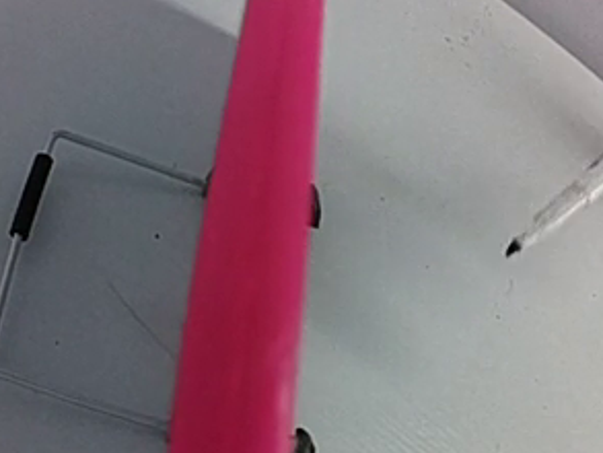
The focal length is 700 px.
closer to camera: pixel (56, 83) or pixel (470, 17)? Pixel (56, 83) is the nearer one.
From where this photo was taken, how far away is pixel (42, 258)? Depth: 358 millimeters.
quick check: pixel (184, 95) or pixel (64, 441) closer to cam? Pixel (64, 441) is closer to the camera.
Camera distance of pixel (466, 128)? Roughly 573 millimeters.
